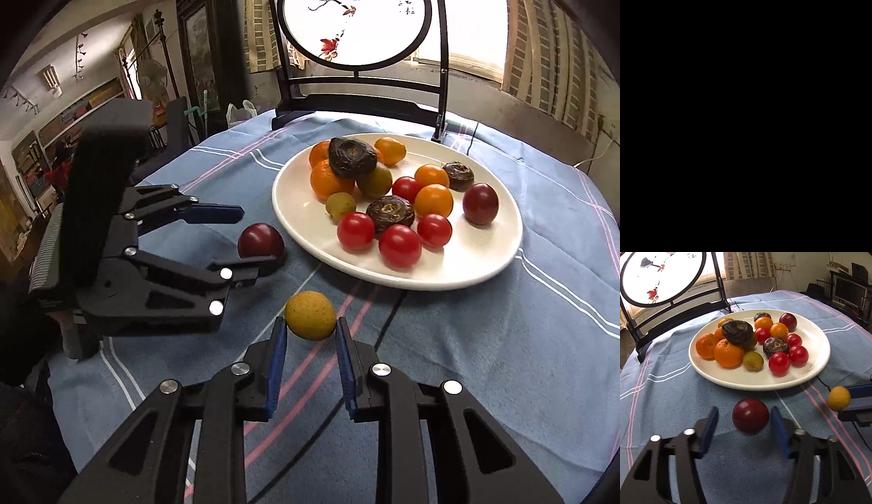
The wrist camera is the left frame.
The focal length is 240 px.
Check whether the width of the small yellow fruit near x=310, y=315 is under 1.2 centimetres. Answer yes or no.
No.
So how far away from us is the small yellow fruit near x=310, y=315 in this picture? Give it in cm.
About 11.4 centimetres from the camera.
